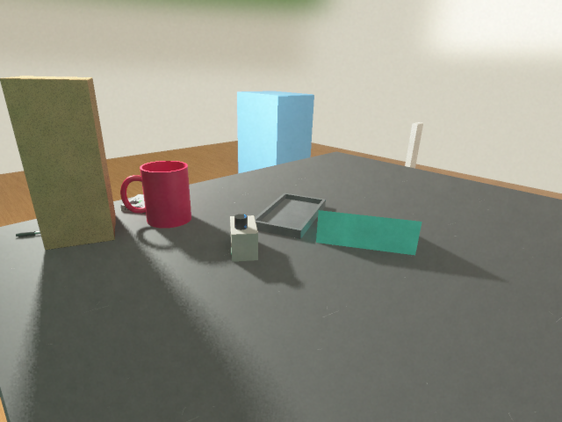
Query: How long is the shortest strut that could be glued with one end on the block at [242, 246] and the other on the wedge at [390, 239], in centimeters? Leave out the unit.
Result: 10.3
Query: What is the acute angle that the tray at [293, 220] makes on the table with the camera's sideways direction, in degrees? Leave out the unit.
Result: 69
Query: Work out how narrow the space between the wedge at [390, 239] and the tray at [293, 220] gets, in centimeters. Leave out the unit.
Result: 1.3
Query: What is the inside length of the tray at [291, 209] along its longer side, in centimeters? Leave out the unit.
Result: 15.6
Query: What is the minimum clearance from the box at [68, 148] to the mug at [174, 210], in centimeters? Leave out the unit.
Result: 1.6
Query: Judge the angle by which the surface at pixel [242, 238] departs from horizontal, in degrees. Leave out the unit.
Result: 88
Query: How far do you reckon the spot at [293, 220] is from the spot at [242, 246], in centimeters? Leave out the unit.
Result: 16.6
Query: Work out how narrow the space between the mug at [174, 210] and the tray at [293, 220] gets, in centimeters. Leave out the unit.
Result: 12.0
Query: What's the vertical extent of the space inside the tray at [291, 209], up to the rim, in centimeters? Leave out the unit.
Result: 1.1
